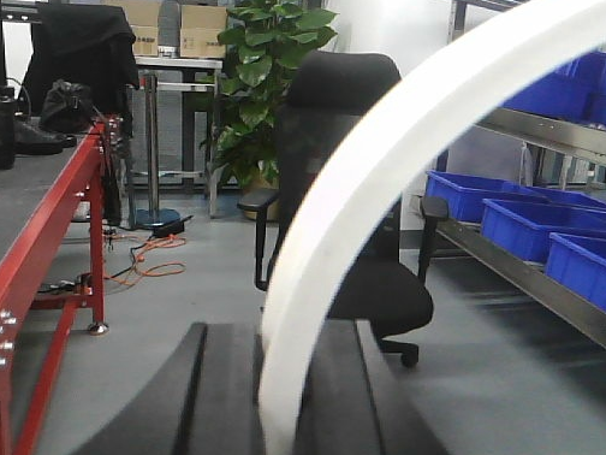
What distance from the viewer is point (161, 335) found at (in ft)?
7.974

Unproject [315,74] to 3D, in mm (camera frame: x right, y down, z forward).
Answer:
(46, -552, 2112)

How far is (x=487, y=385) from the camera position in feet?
7.101

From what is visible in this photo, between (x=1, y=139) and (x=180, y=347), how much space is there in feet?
5.947

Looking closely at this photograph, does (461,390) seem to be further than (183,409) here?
Yes

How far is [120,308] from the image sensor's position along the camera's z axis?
8.593 ft

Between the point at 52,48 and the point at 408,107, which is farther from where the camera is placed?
the point at 52,48

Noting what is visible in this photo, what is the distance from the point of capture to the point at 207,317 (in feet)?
8.400

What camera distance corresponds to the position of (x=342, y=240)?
7.7cm

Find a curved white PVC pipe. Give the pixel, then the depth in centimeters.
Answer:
(313, 229), 8.0 centimeters

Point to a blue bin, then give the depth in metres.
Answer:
(524, 229), 2.229 metres

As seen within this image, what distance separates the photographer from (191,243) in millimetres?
3333

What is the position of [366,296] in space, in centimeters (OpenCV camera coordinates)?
(19.6, 21.5, 188.4)

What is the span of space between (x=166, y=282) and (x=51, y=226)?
1.667 meters

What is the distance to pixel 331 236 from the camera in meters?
0.077

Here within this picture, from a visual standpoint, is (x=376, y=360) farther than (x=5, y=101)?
No

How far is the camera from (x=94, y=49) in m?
2.466

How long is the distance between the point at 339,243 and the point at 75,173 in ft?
5.366

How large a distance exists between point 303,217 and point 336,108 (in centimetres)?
216.4
